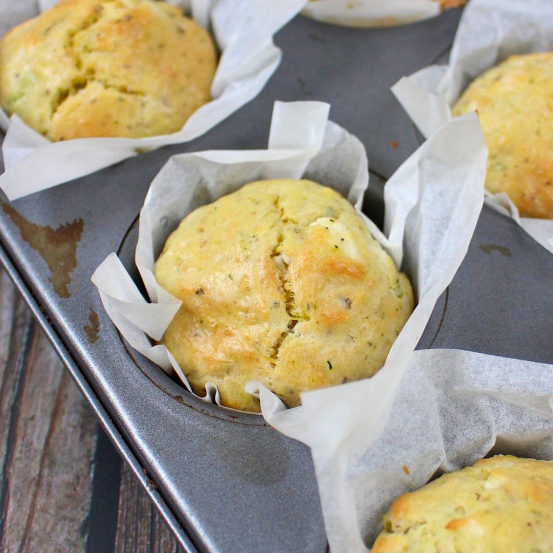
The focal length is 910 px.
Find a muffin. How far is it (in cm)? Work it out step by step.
Position in the image: (280, 292)
Edges: (156, 279), (411, 297)
Size in the image = √((411 − 156)² + (297 − 279)²) = 256 px
True size ≈ 6.7 cm
Depth = focal length × true size / size in the image = 910 × 6.7 / 256 = 23.8 cm
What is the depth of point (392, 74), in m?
0.301
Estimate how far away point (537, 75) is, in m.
0.285
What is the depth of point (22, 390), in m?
0.293
